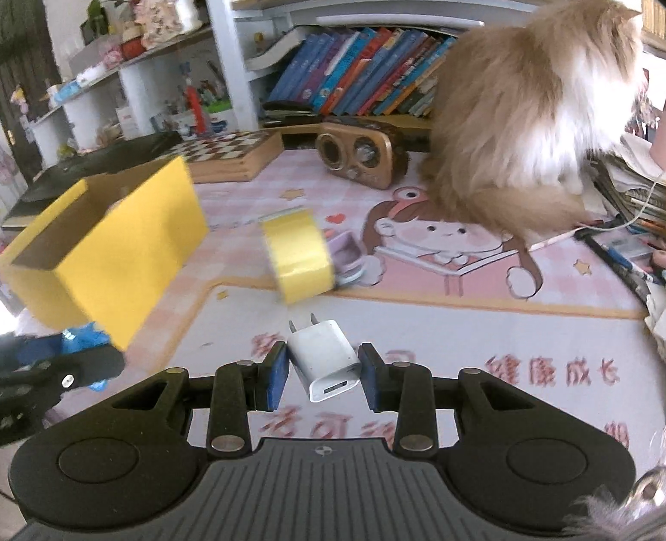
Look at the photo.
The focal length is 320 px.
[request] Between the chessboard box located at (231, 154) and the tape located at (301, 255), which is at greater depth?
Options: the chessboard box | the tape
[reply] the chessboard box
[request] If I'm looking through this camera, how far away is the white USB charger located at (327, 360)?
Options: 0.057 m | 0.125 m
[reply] 0.125 m
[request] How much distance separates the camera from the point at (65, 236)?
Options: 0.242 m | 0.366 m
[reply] 0.366 m
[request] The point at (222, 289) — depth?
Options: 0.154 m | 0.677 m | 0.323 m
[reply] 0.323 m
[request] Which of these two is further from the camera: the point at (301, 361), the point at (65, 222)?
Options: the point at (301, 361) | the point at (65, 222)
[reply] the point at (65, 222)
